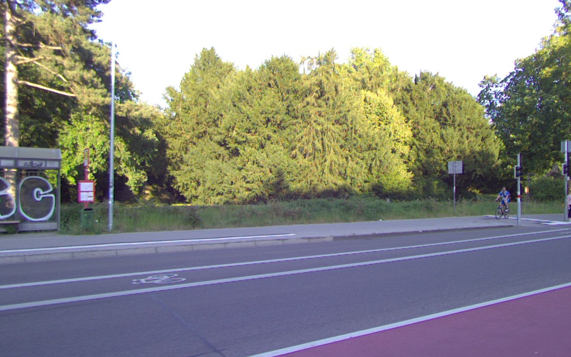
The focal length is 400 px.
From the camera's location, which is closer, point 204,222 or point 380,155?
point 204,222

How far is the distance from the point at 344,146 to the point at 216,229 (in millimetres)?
28993

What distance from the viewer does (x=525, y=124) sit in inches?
2058

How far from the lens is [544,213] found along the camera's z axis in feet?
85.2

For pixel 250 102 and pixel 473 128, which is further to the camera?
pixel 473 128

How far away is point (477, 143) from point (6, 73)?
151 ft

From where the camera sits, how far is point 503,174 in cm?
5594

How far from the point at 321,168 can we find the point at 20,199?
29.1m

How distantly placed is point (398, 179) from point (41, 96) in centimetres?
3501

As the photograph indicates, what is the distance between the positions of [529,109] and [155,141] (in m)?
48.4

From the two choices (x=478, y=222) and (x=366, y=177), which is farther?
(x=366, y=177)

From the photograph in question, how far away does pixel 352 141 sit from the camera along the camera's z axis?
136 ft

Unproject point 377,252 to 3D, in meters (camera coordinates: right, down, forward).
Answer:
(2.32, 1.79, 10.11)

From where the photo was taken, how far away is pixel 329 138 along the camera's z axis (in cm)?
4129

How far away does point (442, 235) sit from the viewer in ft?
47.3

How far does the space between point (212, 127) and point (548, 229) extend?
1435 inches

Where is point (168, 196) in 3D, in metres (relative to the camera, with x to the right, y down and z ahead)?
(-19.64, 2.88, 67.06)

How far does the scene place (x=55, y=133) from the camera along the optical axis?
148ft

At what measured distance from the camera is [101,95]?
1098 inches

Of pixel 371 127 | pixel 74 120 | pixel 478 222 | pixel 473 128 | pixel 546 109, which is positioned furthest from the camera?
pixel 546 109

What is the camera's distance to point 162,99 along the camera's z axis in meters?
50.3

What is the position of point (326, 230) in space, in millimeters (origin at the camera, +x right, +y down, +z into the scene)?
(1484, 1840, 14729)

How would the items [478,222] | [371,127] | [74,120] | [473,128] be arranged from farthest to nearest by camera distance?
[473,128]
[371,127]
[74,120]
[478,222]
